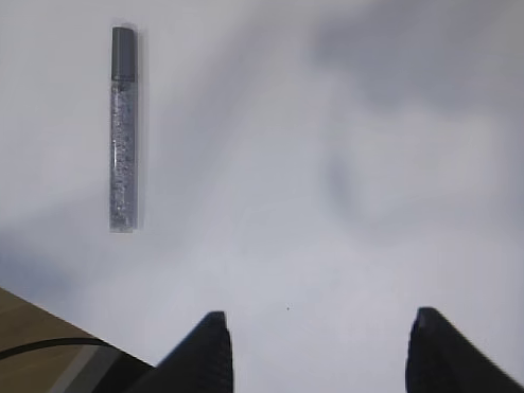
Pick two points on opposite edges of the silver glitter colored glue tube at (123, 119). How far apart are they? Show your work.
True size: about 13.1 cm
Opposite edges: (123, 28), (123, 231)
Size in the image = 231 - 28 = 203 px
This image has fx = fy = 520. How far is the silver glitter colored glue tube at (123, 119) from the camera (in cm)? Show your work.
Distance from the camera = focal length * true size / size in the image = 520 * 13.1 / 203 = 33.6 cm
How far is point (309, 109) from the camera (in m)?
0.326
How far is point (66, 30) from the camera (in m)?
0.347
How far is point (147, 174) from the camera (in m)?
0.351
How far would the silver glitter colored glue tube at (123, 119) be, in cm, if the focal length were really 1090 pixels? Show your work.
Distance from the camera = focal length * true size / size in the image = 1090 * 13.1 / 203 = 70.3 cm
